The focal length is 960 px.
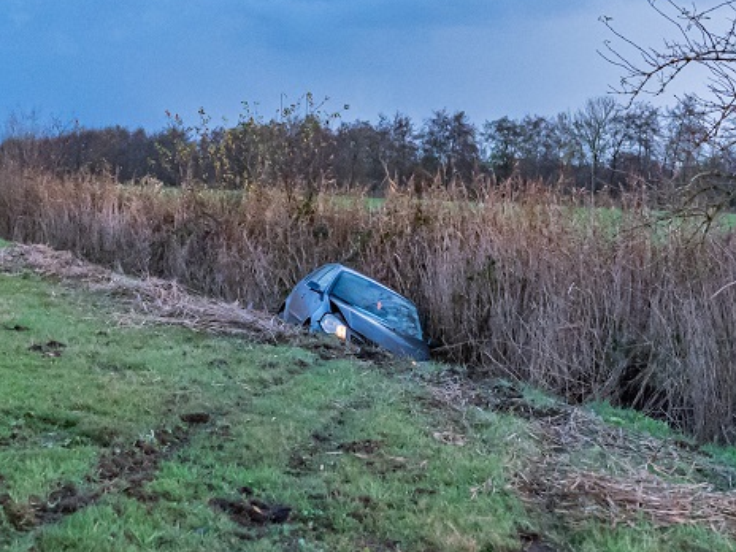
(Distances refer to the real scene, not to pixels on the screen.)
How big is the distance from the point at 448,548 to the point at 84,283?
35.4ft

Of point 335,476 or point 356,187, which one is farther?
point 356,187

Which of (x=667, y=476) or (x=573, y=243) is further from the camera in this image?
(x=573, y=243)

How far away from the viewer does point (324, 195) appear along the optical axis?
15.8 metres

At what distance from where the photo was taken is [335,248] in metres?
15.2

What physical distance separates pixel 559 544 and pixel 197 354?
5411 mm

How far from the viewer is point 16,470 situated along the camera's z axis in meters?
5.47

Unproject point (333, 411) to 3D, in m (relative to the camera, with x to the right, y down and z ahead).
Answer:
(-0.28, 1.11, 7.83)

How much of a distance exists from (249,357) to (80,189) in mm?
13577

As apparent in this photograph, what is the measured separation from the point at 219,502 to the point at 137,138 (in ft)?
80.9

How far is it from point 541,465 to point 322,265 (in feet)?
28.9

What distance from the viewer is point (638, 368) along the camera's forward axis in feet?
35.6

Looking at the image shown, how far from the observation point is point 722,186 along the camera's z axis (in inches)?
299

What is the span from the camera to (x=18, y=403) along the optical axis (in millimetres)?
7002

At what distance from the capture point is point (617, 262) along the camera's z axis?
11.0 meters

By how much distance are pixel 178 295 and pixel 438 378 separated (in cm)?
514

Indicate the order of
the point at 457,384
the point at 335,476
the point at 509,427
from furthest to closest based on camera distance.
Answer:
the point at 457,384 → the point at 509,427 → the point at 335,476

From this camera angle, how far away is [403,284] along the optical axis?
1391 cm

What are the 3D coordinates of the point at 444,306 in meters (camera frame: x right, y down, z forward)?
(1.02, 0.42, 12.80)

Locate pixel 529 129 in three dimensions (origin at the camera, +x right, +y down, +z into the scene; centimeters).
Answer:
(292, -266, 1766)

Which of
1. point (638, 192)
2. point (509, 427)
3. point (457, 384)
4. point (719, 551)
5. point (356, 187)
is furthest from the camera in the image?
point (356, 187)

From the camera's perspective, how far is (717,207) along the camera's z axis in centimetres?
777

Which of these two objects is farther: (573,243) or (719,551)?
(573,243)
